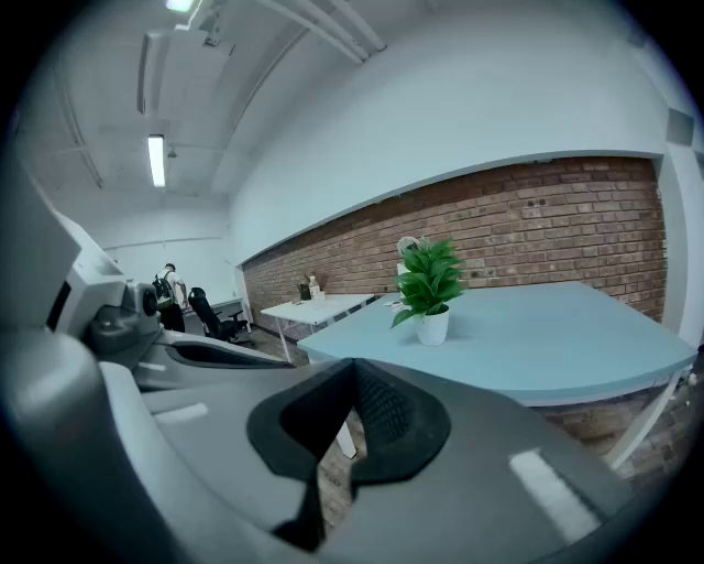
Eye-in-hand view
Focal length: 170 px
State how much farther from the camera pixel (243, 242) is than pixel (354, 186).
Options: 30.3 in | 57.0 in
57.0 in
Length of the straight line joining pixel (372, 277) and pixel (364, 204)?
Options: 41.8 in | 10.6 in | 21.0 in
21.0 in
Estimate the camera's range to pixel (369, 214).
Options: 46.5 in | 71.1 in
46.5 in
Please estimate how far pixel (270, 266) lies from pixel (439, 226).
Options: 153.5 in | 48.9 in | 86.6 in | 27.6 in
86.6 in
